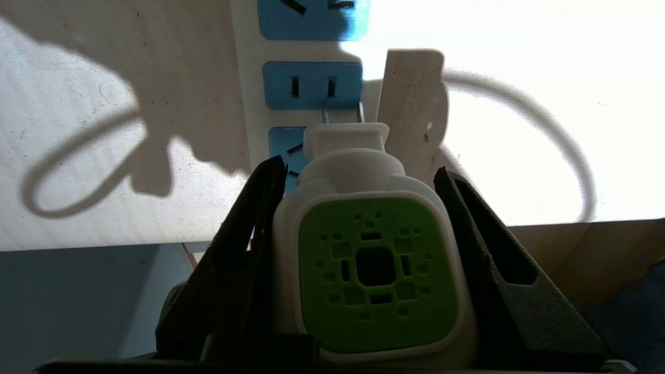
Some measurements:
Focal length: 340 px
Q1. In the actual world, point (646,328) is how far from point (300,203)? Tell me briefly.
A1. Straight line: 1469 mm.

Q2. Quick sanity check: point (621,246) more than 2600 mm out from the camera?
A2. no

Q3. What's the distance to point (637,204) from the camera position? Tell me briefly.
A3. The camera is 220 mm from point (637,204).

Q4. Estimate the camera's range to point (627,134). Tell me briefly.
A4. 179 mm.

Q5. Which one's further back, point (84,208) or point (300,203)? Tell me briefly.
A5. Probably point (84,208).

